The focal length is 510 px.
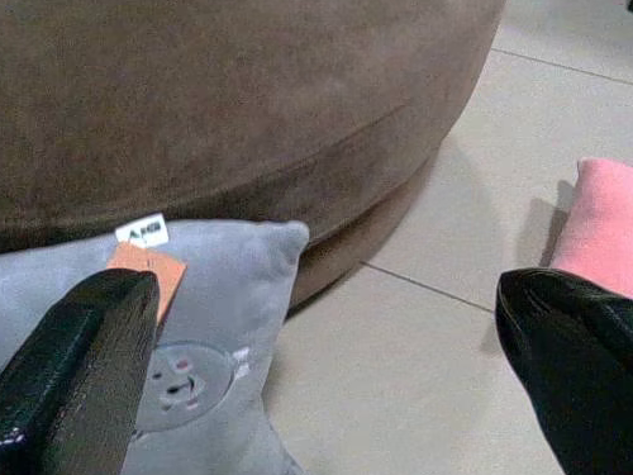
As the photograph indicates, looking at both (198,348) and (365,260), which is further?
(365,260)

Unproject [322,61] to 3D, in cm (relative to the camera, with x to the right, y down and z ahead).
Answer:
(0.3, -12.5, 36.9)

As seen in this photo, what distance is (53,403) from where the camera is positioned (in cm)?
5.9

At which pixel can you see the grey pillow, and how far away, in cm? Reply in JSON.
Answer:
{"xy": [175, 361], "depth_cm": 28.7}

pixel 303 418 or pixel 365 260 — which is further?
pixel 365 260

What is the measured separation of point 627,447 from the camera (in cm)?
7.1

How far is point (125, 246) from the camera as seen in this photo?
0.929 ft

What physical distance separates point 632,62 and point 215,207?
919 millimetres

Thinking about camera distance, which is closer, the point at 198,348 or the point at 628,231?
the point at 198,348

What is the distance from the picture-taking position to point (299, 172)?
0.380 m

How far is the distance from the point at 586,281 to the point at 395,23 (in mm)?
355

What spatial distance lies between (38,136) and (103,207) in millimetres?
61

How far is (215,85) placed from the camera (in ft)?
1.126

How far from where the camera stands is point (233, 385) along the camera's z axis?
12.87 inches

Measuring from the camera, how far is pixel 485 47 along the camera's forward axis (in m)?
0.515

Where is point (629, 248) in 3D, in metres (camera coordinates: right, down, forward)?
(0.354, 0.013, 0.605)

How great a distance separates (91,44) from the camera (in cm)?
34.4

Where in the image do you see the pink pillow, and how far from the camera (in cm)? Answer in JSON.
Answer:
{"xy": [631, 231], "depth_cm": 61.8}

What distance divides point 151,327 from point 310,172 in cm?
29.5
